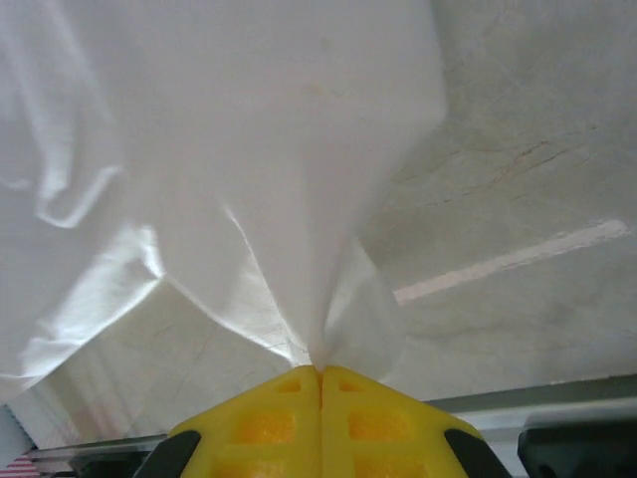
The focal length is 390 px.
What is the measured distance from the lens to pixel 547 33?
124 mm

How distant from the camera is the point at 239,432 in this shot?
0.223ft

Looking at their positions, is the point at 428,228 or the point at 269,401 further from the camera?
the point at 428,228

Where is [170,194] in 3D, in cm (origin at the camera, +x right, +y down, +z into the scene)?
(-8.6, -2.8, 23.6)

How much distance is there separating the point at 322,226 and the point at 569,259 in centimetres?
10.4

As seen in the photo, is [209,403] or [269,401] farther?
[209,403]

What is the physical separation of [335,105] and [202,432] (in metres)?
0.14

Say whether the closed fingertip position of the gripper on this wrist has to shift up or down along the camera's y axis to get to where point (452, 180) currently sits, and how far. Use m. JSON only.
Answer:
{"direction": "up", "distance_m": 0.059}

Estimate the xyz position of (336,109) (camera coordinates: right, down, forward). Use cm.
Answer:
(1.0, -5.6, 16.6)

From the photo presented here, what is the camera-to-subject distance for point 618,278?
142 mm

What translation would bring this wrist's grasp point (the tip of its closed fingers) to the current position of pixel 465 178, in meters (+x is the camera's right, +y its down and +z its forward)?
(0.058, -0.059, 0.061)

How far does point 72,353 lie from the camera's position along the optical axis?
1.292 feet

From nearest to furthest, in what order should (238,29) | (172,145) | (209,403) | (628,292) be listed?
(628,292)
(238,29)
(172,145)
(209,403)

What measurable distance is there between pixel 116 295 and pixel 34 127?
0.13m

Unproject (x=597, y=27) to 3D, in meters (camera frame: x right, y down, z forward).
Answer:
(0.087, -0.065, 0.118)

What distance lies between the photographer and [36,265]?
0.34 m

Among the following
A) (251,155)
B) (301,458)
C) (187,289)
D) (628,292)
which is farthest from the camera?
(187,289)

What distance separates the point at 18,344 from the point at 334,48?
17.19 inches

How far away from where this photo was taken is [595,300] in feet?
0.49

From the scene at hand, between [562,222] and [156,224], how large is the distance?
22.0 cm

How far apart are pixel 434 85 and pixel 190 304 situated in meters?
0.21

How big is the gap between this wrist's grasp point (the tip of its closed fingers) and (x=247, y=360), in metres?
0.19

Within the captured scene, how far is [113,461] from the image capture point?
1.536ft

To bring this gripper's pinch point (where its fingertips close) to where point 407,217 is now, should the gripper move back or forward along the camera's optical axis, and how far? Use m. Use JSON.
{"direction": "forward", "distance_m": 0.079}

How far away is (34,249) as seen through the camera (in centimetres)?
33.3

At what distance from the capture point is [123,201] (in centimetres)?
25.8

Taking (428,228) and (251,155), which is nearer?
(428,228)
